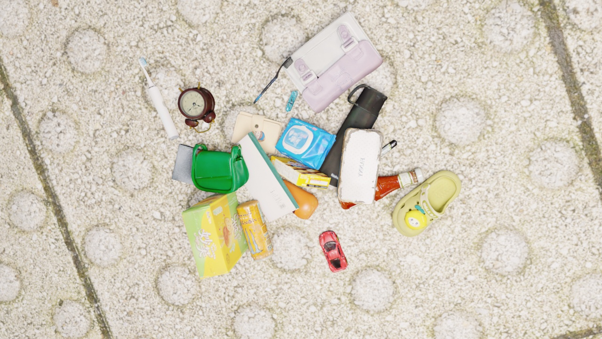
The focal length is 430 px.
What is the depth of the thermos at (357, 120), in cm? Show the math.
Edges: (378, 90), (330, 184)
True span parallel to the image plane ≈ 24.8 cm
Apparent span = √((378 - 330)² + (184 - 90)²) = 106 px
Depth = focal length · true span / apparent span = 430 · 24.8 / 106 = 100.6 cm
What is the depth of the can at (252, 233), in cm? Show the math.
Edges: (245, 201), (264, 258)
True span parallel to the image plane ≈ 15.0 cm
Apparent span = √((264 - 245)² + (258 - 201)²) = 60 px
Depth = focal length · true span / apparent span = 430 · 15.0 / 60 = 107.5 cm
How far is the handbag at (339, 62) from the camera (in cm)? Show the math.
Edges: (298, 90), (367, 36)
True span parallel to the image plane ≈ 20.3 cm
Apparent span = √((367 - 298)² + (90 - 36)²) = 88 px
Depth = focal length · true span / apparent span = 430 · 20.3 / 88 = 99.2 cm
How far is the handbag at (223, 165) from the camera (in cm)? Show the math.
Edges: (191, 170), (248, 171)
True span parallel to the image plane ≈ 13.8 cm
Apparent span = √((248 - 191)² + (171 - 170)²) = 57 px
Depth = focal length · true span / apparent span = 430 · 13.8 / 57 = 104.1 cm
